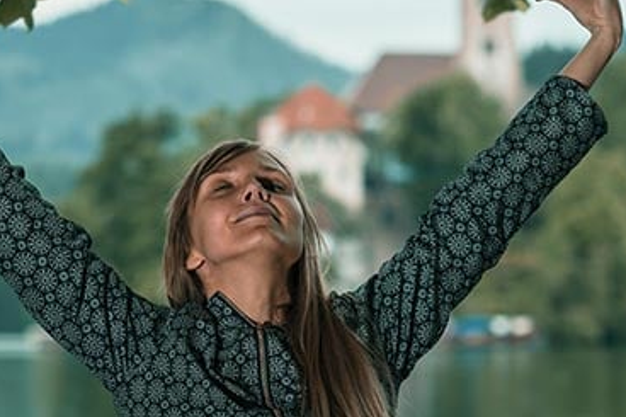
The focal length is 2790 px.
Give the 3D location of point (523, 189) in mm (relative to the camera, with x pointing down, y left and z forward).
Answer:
(-27, -301, 3990)

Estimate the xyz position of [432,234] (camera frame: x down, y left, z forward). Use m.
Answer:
(0.04, -0.17, 3.96)

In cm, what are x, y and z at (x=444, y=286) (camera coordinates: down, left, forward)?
(11, -19, 396)

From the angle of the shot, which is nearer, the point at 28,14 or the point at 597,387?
the point at 28,14

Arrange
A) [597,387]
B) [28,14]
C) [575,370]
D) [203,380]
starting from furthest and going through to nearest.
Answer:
1. [575,370]
2. [597,387]
3. [28,14]
4. [203,380]

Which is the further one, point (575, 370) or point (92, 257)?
point (575, 370)

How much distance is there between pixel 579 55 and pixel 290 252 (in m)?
0.57

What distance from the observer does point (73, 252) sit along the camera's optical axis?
3.84 m

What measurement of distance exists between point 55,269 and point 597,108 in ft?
2.72

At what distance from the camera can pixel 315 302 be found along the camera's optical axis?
3.84 metres

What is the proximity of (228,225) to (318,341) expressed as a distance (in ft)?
0.73

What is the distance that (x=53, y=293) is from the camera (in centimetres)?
383

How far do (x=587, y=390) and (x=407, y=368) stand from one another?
58.0 m

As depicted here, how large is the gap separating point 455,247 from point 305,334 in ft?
0.93

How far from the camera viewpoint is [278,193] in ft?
12.8

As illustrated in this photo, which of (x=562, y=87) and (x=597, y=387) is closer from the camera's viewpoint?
(x=562, y=87)

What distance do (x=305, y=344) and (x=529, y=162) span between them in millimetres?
454

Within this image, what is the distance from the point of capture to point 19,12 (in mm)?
5750

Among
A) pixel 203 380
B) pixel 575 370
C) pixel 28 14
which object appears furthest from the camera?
pixel 575 370

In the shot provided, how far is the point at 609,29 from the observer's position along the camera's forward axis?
411cm

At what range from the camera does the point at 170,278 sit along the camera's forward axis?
3.97 metres

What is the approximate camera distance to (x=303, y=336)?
380cm

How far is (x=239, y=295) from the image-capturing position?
3889mm
